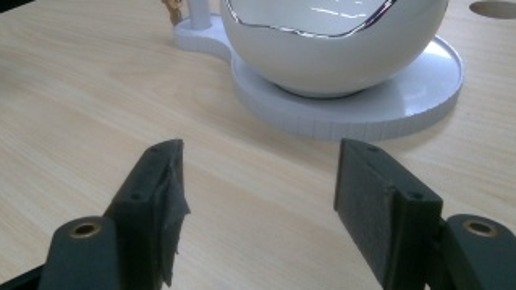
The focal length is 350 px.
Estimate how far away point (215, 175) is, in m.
0.209
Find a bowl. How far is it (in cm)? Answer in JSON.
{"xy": [334, 10], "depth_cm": 26.0}
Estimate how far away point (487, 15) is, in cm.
34.0
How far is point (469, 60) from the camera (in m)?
0.277
